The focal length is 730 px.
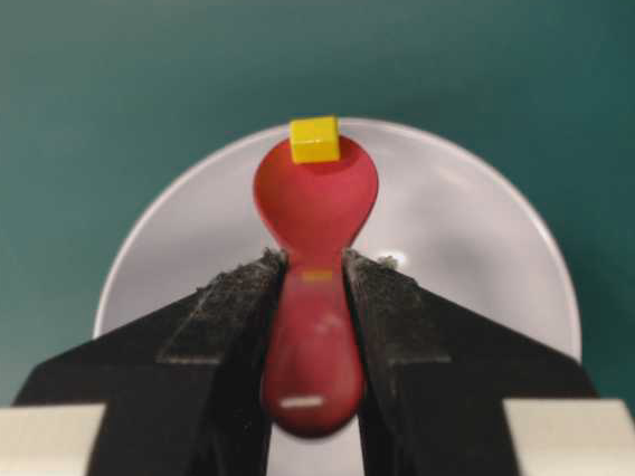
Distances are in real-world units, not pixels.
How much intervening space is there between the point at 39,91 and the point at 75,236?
9.0cm

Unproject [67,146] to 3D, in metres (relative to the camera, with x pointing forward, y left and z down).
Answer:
(0.359, 0.123, -0.045)

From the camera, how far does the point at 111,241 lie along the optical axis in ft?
1.09

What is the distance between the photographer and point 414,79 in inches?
14.01

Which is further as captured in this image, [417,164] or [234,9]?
[234,9]

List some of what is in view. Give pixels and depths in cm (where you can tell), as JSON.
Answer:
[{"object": "spoon", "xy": [314, 199]}, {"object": "block", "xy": [314, 140]}, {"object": "bowl", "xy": [466, 226], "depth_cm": 27.1}]

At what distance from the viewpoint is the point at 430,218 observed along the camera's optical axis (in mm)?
281

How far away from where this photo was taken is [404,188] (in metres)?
0.28

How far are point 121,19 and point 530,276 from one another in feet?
0.85

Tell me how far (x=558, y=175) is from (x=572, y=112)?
3.6 cm

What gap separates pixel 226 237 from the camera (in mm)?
286

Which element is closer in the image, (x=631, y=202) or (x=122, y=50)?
(x=631, y=202)

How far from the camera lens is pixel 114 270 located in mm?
252

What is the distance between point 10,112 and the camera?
0.37 metres

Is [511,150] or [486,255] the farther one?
[511,150]

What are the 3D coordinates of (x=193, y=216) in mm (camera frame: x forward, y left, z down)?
(275, 46, -8)

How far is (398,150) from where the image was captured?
0.27m

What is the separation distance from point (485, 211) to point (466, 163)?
1.9cm
